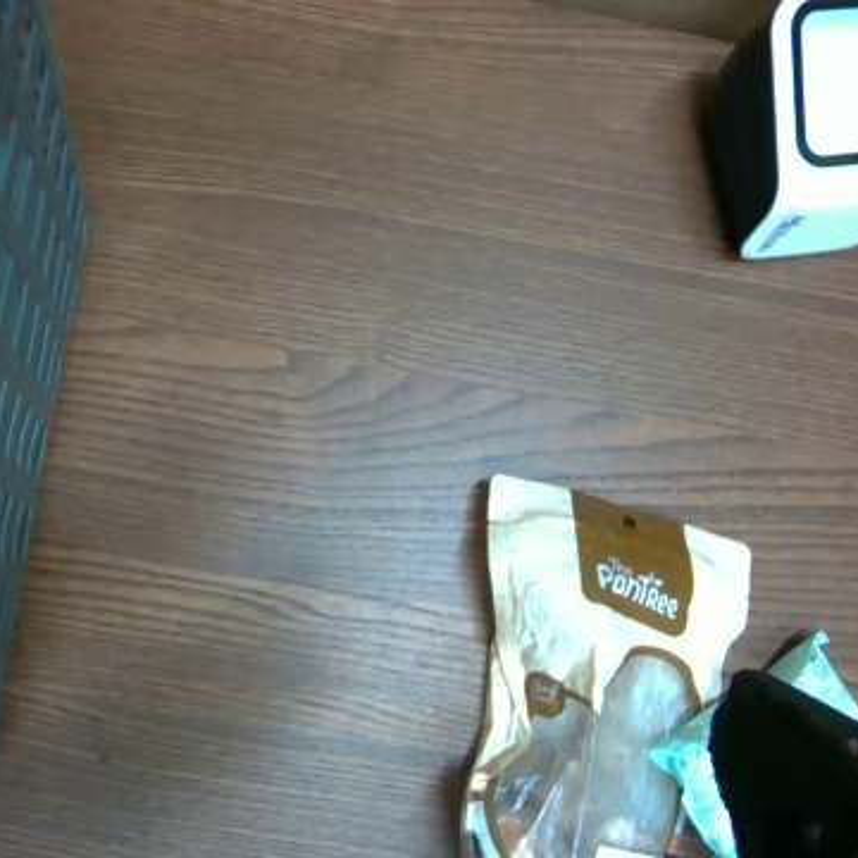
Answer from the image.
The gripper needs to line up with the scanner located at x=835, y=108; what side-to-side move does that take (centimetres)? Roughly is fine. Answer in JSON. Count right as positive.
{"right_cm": 26}

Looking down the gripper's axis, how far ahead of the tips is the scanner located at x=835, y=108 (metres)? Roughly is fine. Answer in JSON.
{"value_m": 0.36}

